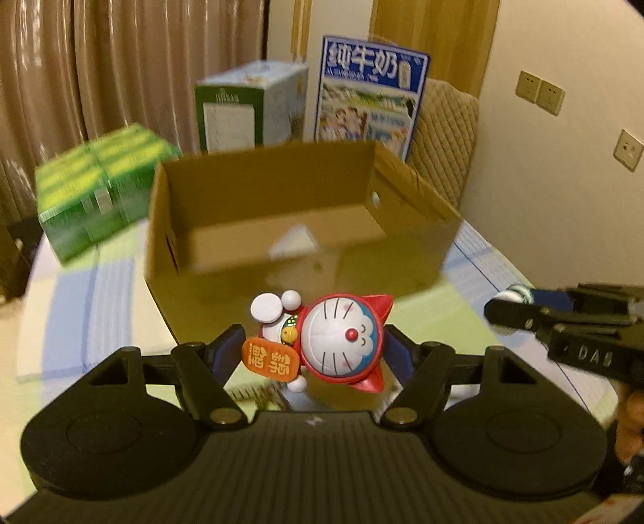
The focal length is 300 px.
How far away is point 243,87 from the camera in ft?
1.30

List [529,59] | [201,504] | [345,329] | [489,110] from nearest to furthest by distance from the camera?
1. [201,504]
2. [345,329]
3. [529,59]
4. [489,110]

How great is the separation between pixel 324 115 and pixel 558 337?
63.1cm

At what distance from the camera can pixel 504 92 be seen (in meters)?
0.73

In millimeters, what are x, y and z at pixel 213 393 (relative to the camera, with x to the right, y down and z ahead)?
(-26, 35, 69)

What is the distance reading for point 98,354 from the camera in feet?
0.92

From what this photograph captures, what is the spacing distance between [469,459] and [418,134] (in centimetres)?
83.0

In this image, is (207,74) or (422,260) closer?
(422,260)

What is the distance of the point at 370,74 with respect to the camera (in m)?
0.54

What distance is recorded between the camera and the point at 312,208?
1.639 feet

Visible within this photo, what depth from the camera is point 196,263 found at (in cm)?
40.0

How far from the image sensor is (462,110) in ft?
2.49

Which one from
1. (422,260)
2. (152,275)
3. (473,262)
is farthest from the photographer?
(473,262)

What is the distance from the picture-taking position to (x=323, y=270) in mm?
278

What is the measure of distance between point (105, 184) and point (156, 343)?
0.25m

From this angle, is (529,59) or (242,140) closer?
(242,140)

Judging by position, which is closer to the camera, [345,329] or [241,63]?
[345,329]

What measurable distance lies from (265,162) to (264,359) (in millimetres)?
333

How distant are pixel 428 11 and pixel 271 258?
0.79 m

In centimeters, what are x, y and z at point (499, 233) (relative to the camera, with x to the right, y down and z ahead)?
(66.5, -8.6, 93.0)

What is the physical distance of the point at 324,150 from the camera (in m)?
0.43

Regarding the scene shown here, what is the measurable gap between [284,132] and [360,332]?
0.51 meters

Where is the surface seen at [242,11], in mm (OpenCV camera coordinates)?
(-326, -1117, 1004)
